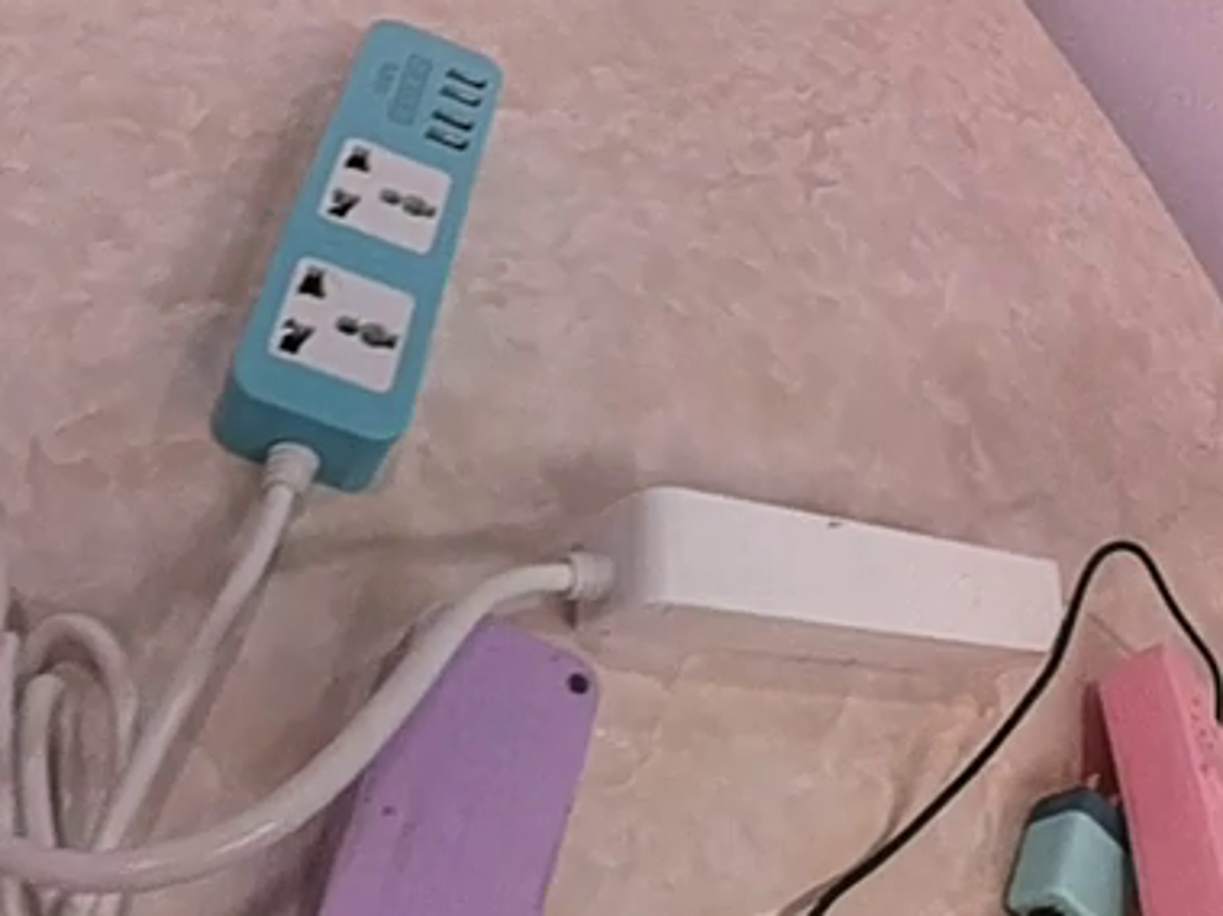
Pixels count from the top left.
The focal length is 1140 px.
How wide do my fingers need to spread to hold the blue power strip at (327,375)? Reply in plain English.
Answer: 4.8 centimetres wide.
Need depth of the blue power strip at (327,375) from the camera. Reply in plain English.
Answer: That's 28.8 centimetres.
